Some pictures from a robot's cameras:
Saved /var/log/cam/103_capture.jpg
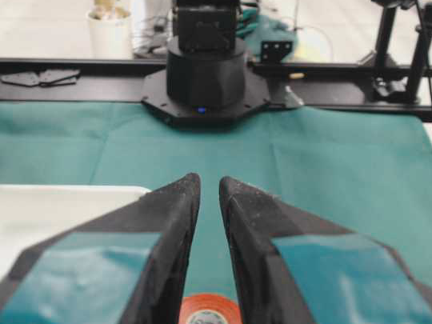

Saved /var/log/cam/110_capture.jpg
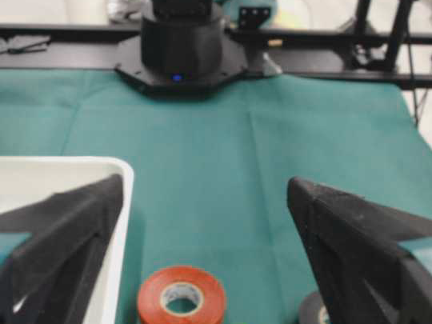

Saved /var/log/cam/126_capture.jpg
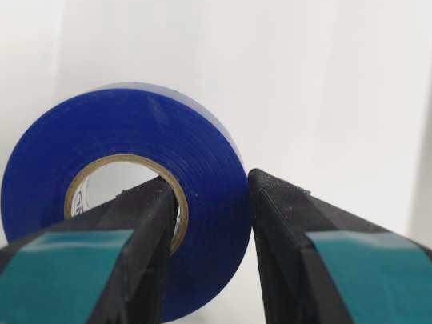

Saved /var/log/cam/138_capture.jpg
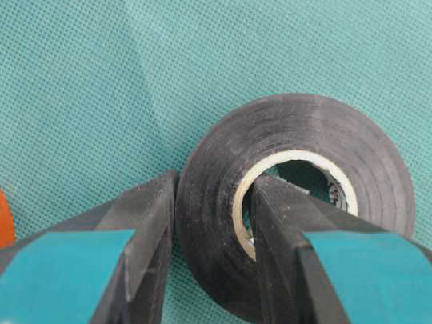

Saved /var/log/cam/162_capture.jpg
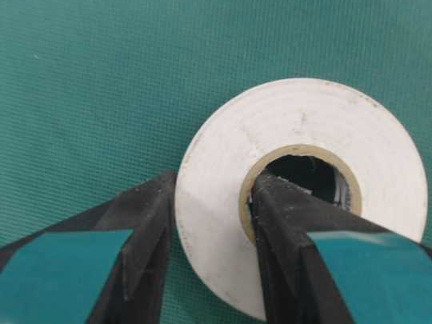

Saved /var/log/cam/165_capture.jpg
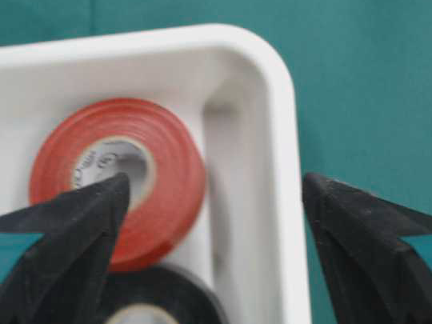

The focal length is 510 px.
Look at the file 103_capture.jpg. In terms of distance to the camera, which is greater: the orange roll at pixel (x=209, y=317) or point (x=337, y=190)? point (x=337, y=190)
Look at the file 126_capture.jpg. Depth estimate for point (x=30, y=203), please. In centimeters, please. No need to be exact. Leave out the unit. 14
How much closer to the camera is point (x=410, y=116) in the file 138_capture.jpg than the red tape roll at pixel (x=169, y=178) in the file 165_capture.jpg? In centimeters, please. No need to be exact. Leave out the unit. 3
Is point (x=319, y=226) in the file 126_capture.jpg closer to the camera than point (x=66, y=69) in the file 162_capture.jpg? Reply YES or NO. YES
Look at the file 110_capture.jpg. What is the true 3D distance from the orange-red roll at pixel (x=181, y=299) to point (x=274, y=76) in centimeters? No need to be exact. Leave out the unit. 47
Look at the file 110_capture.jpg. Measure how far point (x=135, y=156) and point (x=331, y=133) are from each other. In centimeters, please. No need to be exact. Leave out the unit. 26
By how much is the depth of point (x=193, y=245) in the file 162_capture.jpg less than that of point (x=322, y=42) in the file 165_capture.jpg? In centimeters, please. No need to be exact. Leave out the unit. 8
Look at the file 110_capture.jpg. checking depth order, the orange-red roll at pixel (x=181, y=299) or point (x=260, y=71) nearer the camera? orange-red roll at pixel (x=181, y=299)
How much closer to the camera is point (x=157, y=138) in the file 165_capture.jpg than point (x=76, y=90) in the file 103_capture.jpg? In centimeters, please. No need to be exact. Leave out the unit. 65
